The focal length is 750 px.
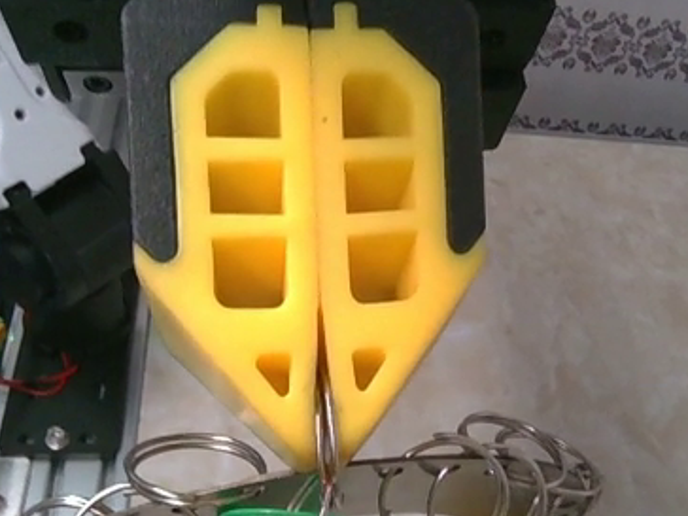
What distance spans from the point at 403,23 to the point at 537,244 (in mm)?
561

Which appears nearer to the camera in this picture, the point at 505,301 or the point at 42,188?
the point at 42,188

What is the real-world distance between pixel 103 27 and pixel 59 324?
1.202ft

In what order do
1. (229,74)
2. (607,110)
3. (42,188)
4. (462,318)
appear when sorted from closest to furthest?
(229,74), (42,188), (462,318), (607,110)

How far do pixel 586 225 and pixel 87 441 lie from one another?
1.496 ft

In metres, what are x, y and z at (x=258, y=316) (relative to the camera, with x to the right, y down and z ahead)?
(-0.012, 0.008, 0.104)

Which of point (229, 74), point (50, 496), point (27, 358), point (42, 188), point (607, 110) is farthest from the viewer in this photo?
point (607, 110)

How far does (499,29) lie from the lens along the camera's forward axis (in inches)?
5.85

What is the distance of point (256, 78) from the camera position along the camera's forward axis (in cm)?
10.8

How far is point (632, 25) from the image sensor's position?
744 mm

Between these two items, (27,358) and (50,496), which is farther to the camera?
(27,358)

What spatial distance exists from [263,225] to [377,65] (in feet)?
0.095

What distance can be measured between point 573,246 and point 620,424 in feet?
0.581

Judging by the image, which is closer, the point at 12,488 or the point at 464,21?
the point at 464,21

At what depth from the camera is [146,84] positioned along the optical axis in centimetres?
10.6

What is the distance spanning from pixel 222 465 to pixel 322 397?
1.289ft

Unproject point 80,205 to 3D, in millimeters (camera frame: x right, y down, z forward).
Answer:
(-145, -29, 422)

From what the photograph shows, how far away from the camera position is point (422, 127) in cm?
11.0

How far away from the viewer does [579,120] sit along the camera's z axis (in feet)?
2.724

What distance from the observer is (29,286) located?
0.418 m

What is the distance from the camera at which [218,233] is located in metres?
0.105

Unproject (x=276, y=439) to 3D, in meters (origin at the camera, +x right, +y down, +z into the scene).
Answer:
(-0.010, 0.027, 0.109)

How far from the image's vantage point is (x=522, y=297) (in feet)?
1.984
